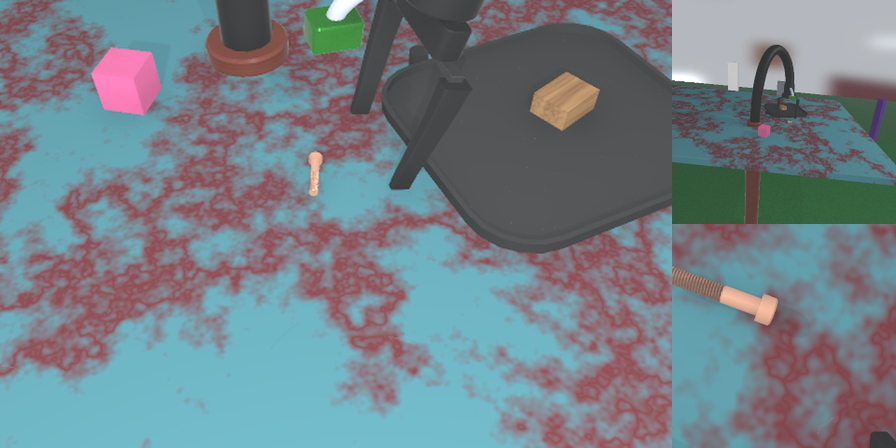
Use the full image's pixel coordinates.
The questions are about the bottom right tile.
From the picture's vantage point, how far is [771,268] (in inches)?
5.29

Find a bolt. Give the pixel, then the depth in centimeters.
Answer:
(725, 294), 12.1 centimeters

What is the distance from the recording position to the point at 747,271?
0.132m

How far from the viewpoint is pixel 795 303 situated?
0.444 feet

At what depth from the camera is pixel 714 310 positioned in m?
0.130

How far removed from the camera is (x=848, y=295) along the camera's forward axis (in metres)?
0.139

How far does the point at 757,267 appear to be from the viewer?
5.25 inches

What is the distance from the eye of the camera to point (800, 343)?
13.5 cm

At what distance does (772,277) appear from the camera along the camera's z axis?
13.4 centimetres
